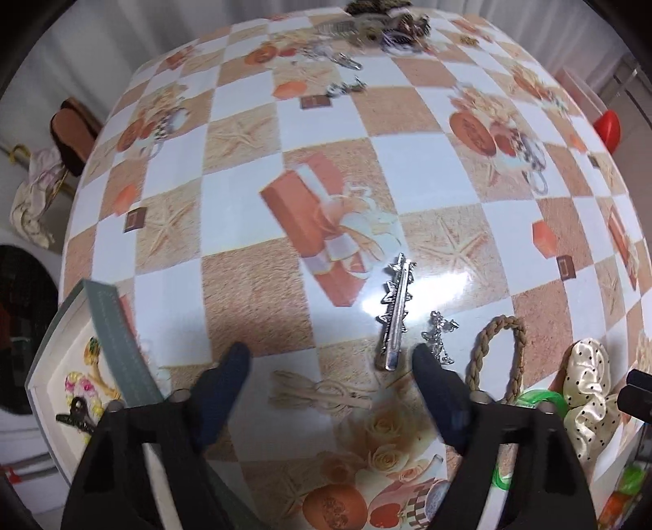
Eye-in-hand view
[INFO] the silver hair clip located at (395, 312) camera range (metres): 0.13
[INFO] range the silver hair clip located at (395, 312) to the grey-rimmed white tray located at (118, 338) (metres): 0.18
[INFO] closer to viewer the checkered table located at (253, 285) vs the surface at (276, 142): checkered table located at (253, 285)
[INFO] the grey-rimmed white tray located at (118, 338) camera range (metres): 0.12
[INFO] the small silver charm located at (440, 332) depth from viewpoint (metres): 0.13
[INFO] nearest pick (the surface at (269, 319), the surface at (406, 96)): surface at (269, 319)
